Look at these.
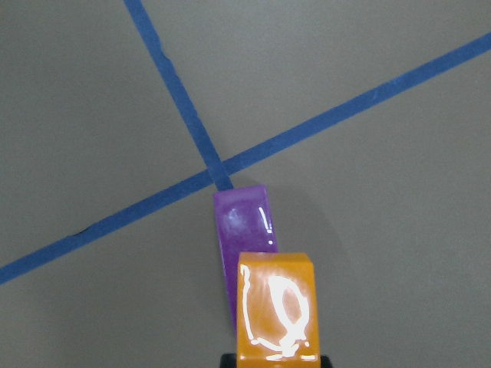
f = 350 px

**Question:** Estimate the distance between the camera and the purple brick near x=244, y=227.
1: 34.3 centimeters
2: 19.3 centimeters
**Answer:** 2: 19.3 centimeters

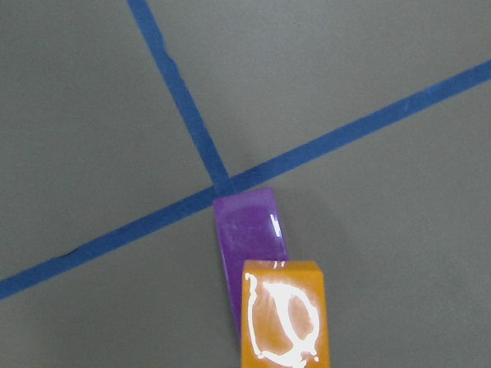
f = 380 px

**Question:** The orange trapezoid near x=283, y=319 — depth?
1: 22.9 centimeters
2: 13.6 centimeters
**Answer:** 2: 13.6 centimeters

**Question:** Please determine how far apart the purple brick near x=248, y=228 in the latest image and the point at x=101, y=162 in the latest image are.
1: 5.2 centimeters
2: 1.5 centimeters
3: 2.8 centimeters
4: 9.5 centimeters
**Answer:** 4: 9.5 centimeters

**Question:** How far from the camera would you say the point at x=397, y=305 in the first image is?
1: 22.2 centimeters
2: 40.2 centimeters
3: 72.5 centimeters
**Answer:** 1: 22.2 centimeters

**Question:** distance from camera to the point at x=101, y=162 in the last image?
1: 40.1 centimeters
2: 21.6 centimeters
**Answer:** 2: 21.6 centimeters

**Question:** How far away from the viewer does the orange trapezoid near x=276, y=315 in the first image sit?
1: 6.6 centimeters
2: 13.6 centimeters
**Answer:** 2: 13.6 centimeters

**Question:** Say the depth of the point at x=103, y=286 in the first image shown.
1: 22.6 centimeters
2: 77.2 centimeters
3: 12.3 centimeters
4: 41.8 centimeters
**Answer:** 1: 22.6 centimeters

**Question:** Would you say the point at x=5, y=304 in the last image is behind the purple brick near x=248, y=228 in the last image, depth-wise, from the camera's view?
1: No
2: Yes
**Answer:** 2: Yes

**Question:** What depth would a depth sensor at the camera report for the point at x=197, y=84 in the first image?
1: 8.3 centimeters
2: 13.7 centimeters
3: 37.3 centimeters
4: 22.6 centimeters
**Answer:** 4: 22.6 centimeters

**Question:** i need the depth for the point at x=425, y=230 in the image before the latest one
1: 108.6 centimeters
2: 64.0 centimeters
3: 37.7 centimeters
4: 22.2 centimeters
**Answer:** 4: 22.2 centimeters

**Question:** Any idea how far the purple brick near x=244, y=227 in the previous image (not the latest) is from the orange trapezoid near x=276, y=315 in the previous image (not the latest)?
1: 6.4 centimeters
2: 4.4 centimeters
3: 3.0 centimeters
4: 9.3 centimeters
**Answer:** 1: 6.4 centimeters

